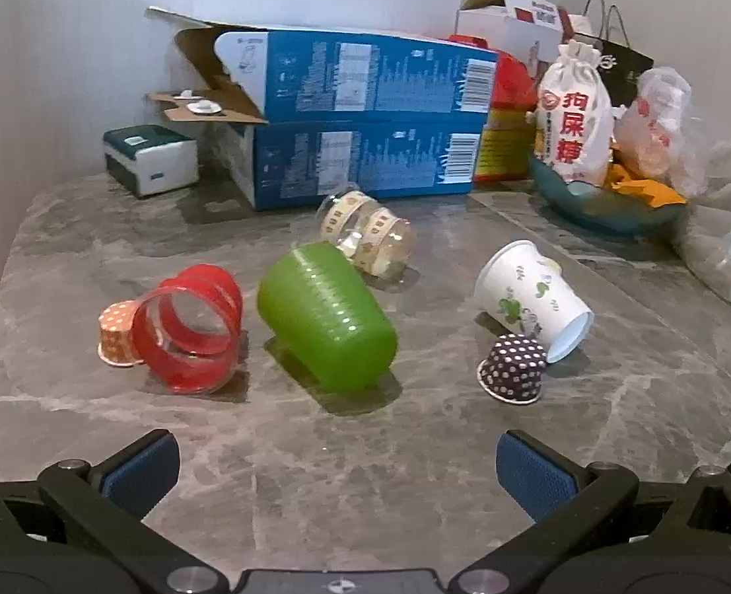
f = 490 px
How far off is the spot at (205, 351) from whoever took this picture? 32 cm
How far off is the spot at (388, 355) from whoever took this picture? 30 cm
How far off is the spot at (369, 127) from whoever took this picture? 53 cm
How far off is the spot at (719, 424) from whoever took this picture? 31 cm
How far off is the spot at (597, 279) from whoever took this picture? 48 cm
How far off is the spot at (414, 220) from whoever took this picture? 55 cm
